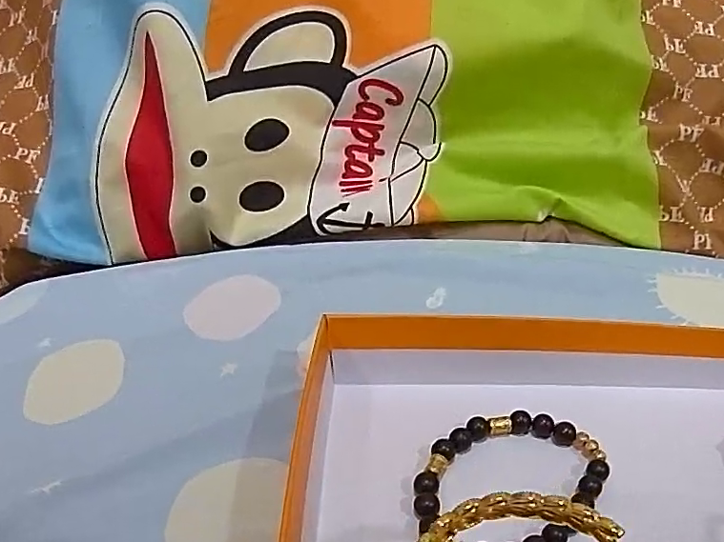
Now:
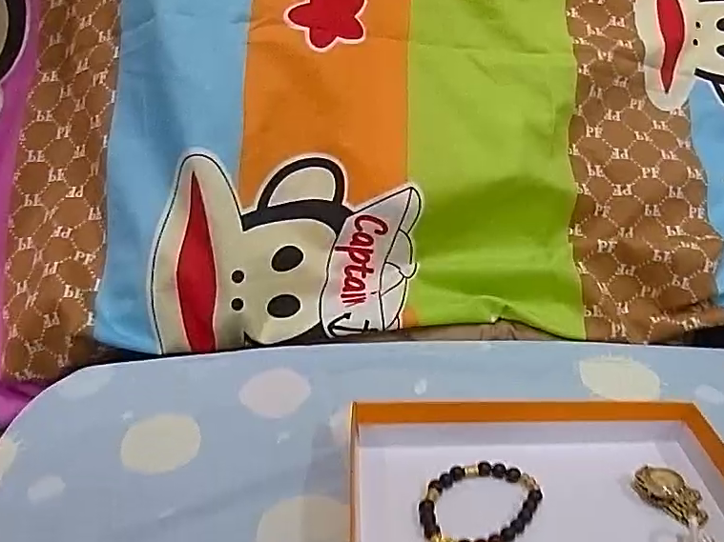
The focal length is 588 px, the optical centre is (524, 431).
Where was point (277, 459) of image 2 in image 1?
[214, 403]
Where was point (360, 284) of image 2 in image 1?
[365, 169]
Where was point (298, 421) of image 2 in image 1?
[253, 346]
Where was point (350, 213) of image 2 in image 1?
[353, 77]
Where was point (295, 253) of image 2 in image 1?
[277, 128]
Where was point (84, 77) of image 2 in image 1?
out of view
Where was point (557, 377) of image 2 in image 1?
[624, 293]
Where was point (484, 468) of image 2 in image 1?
[520, 421]
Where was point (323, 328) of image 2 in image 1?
[311, 223]
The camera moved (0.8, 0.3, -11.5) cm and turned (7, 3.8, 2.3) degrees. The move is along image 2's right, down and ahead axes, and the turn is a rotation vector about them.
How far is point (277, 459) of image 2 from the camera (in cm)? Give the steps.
In image 1: (214, 403)
Lens distortion: too large to triangulate
Estimated depth ≈ 30.5 cm
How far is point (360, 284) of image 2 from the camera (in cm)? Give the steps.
In image 1: (365, 169)
Lens distortion: too large to triangulate
Estimated depth ≈ 44.5 cm
